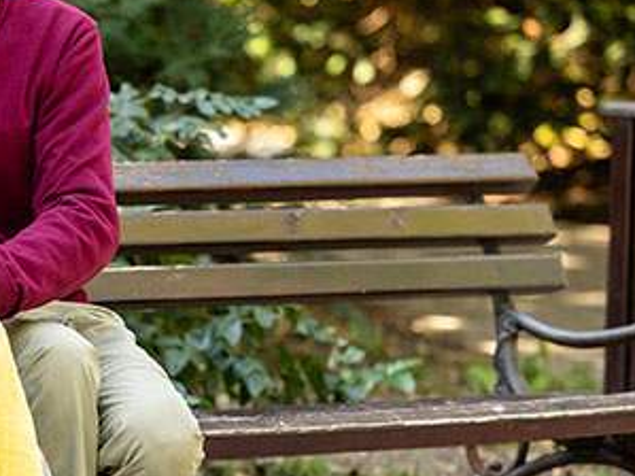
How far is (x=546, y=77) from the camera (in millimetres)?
21424

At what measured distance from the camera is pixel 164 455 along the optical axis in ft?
25.9

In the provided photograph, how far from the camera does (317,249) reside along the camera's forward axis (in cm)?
1010

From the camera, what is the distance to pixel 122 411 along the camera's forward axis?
7.97 meters

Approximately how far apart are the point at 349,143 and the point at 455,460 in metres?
8.91

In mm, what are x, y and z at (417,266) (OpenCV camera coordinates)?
(211, 61, 10043)

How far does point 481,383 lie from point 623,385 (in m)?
2.70

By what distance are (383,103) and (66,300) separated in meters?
13.8

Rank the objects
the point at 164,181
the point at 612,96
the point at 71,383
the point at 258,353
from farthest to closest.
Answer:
the point at 612,96
the point at 258,353
the point at 164,181
the point at 71,383

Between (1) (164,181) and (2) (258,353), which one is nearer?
(1) (164,181)

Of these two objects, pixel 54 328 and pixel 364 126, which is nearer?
pixel 54 328

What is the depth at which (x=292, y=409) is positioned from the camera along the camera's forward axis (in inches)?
371

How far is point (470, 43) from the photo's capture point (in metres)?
21.4

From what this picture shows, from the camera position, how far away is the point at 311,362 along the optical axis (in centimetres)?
1158

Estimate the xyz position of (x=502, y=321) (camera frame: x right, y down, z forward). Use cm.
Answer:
(40, 18, 1037)

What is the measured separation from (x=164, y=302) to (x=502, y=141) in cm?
1189

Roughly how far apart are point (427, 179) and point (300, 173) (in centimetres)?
33

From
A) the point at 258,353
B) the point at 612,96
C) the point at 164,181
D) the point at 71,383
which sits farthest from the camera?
the point at 612,96

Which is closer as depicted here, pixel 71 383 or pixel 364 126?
pixel 71 383

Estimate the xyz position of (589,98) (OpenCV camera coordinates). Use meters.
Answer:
(1.23, -0.63, 21.49)

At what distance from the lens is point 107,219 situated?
825cm

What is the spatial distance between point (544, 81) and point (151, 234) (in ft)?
39.3

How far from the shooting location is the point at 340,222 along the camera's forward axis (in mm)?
9927
